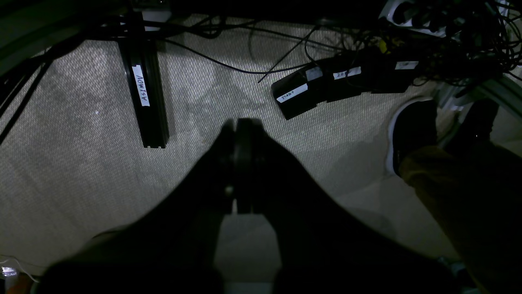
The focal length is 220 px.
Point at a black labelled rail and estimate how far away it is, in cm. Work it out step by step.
Position in the image: (142, 98)
Edges: (129, 85), (160, 77)
Size in the image = √((160 - 129)² + (85 - 77)²) = 32 px
Physical size ≈ 6.7 cm
Distance = focal length × physical size / size in the image = 220 × 6.7 / 32 = 46.1 cm
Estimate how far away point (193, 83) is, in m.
0.537
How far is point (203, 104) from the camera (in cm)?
57.1
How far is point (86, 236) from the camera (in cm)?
80.7
